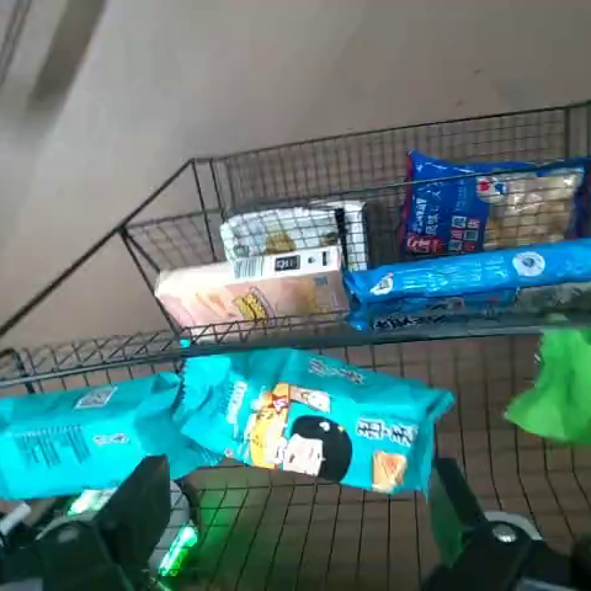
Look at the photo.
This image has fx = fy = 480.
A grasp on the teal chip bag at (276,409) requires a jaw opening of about 51 millimeters.
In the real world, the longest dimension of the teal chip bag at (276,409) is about 114 millimeters.
